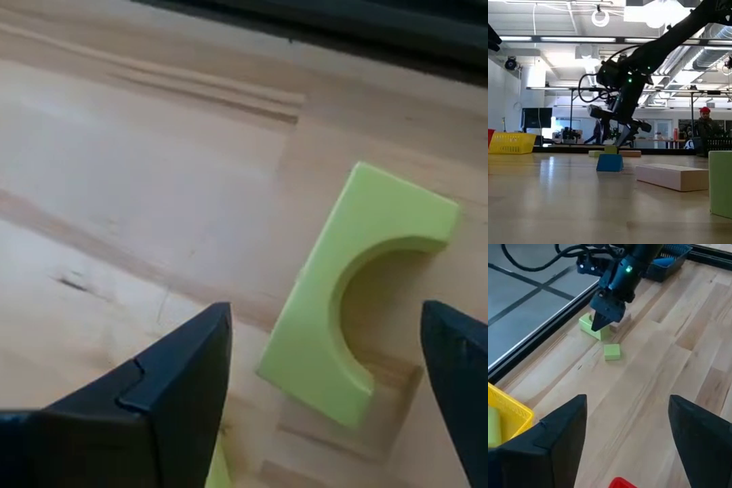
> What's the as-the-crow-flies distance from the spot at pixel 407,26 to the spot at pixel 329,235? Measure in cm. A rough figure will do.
Straight line: 7 centimeters.
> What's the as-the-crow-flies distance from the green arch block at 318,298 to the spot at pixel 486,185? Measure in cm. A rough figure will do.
Straight line: 6 centimeters.
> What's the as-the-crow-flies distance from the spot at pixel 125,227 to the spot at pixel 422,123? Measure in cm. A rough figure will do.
Straight line: 10 centimeters.
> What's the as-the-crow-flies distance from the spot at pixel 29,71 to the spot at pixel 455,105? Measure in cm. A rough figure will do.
Straight line: 16 centimeters.
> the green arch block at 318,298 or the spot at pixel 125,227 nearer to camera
The green arch block at 318,298.
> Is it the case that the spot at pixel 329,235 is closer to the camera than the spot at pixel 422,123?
Yes.
